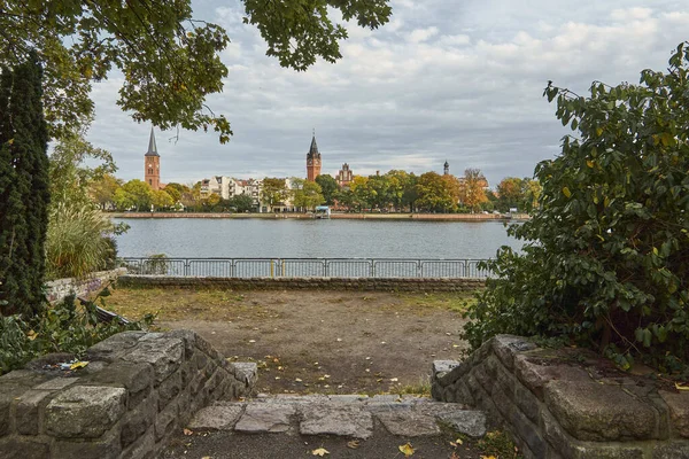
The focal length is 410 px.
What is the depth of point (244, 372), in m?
4.469
